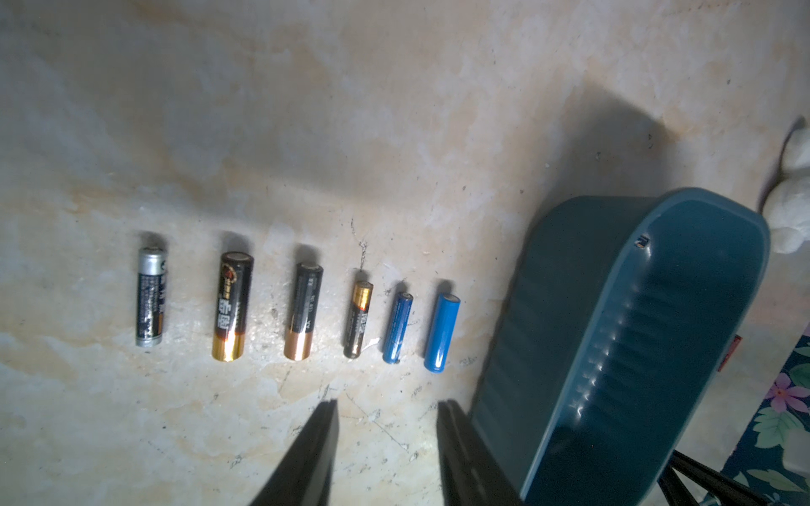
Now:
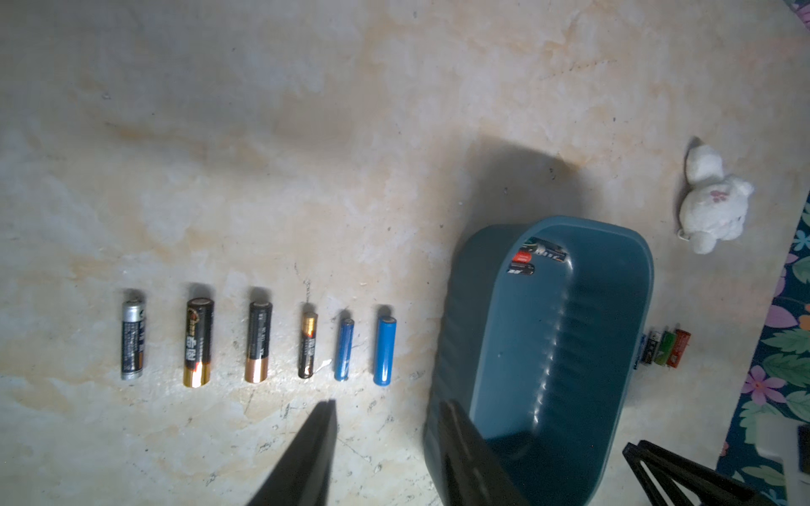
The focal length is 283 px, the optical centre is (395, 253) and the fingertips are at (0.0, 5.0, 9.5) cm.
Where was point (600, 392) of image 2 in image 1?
[665, 396]
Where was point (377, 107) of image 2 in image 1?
[473, 21]
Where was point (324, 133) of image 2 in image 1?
[405, 49]
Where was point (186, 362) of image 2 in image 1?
[217, 330]
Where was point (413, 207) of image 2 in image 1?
[494, 163]
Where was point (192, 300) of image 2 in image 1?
[226, 254]
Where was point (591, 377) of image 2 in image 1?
[655, 379]
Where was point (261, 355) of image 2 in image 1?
[306, 328]
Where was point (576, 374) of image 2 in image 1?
[637, 373]
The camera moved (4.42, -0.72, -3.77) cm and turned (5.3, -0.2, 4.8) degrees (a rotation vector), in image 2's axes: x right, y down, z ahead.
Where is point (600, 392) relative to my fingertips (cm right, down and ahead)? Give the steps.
Match in image 1: (665, 396)
Lens distortion: small
Corrected for the turn = (665, 396) rotated by (-5.3, 0.2, -4.8) degrees = (693, 406)
Disparity in x = 693 - 600 = 93 px
Pixels from centre = 693 - 395 = 298 px
Depth = (focal length · move right - pixels from centre · move ahead) / disparity = (283 · 4.42 - 298 · (-3.77)) / 93 = (1250.86 - (-1123.46)) / 93 = 2374.32 / 93 = 25.5 cm
Right of the camera ≈ 18.5 cm
Down from the camera ≈ 11.7 cm
From the fingertips = (right, down, depth) - fingertips = (18.5, 11.7, 25.5) - (0.0, 5.0, 9.5) = (18.5, 6.7, 16.0) cm
Between the fingers? no
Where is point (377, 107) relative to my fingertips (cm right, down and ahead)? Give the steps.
Match in image 1: (473, 21)
Lens distortion: small
Corrected for the turn = (473, 21) rotated by (-5.3, 0.2, -4.8) degrees = (451, 56)
Disparity in x = 451 - 377 = 74 px
Pixels from centre = 451 - 395 = 56 px
Depth = (focal length · move right - pixels from centre · move ahead) / disparity = (283 · 4.42 - 56 · (-3.77)) / 74 = (1250.86 - (-211.12)) / 74 = 1461.98 / 74 = 19.8 cm
Right of the camera ≈ -1.3 cm
Down from the camera ≈ -9.6 cm
From the fingertips = (right, down, depth) - fingertips = (-1.3, -9.6, 19.8) - (0.0, 5.0, 9.5) = (-1.3, -14.6, 10.3) cm
Between the fingers? no
